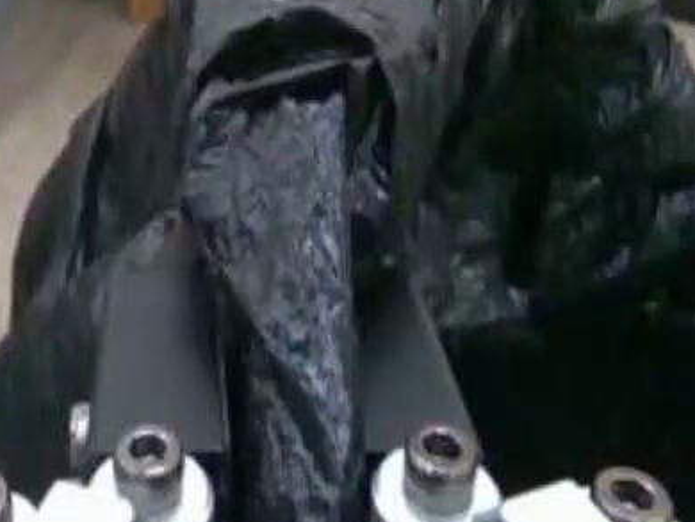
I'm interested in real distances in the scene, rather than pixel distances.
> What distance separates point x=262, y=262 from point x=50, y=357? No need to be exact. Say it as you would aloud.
Five centimetres
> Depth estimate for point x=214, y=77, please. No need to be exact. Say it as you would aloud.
Eleven centimetres
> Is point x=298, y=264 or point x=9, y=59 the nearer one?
Point x=298, y=264
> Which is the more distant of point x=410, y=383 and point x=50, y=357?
Point x=50, y=357
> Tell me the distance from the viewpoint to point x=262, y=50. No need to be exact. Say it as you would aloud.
Twelve centimetres
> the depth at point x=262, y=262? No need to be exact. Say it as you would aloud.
Ten centimetres
